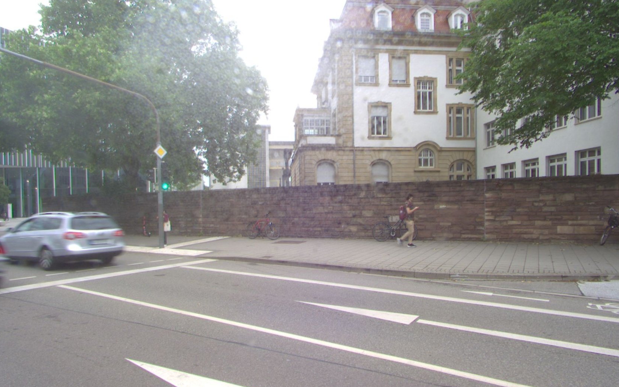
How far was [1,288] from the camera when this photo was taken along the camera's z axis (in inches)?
271

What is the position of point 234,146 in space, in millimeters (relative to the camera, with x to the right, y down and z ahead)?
(-5074, -3072, 25039)

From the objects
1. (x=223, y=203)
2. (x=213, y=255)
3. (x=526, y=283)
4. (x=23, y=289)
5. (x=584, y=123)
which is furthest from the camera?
(x=584, y=123)

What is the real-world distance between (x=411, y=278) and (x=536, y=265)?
10.9ft

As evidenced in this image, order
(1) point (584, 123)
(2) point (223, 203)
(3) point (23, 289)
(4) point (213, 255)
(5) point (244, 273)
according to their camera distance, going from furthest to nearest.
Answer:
(1) point (584, 123) → (2) point (223, 203) → (4) point (213, 255) → (5) point (244, 273) → (3) point (23, 289)

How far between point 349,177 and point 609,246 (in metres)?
20.2

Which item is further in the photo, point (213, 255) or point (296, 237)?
point (296, 237)

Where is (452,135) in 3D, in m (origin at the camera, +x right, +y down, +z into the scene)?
(12.50, -4.80, 32.19)

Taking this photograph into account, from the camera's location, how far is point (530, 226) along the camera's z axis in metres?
13.0

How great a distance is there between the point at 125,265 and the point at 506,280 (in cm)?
984

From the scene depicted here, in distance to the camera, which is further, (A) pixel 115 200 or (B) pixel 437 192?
(A) pixel 115 200

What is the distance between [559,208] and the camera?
1273 cm

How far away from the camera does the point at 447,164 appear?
104 ft

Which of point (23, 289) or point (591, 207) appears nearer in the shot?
point (23, 289)

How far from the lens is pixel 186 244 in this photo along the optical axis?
15.6m

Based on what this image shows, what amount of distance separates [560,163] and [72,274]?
85.3 ft

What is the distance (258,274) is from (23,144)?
17.6 meters

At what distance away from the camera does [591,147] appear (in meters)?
20.5

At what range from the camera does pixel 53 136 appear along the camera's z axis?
1852 cm

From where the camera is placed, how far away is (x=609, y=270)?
8.52 m

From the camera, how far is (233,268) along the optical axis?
31.9 ft

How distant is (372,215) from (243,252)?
226 inches

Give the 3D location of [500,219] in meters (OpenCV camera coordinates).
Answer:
(6.98, 0.91, 13.40)
